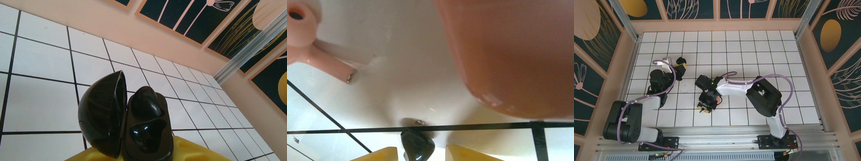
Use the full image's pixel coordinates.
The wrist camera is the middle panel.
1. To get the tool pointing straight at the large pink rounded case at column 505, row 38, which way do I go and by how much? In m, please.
right: 0.019, up: 0.062
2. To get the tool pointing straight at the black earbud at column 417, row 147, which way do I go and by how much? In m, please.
left: 0.002, up: 0.008
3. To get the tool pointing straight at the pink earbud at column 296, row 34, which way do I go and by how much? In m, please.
left: 0.035, up: 0.061
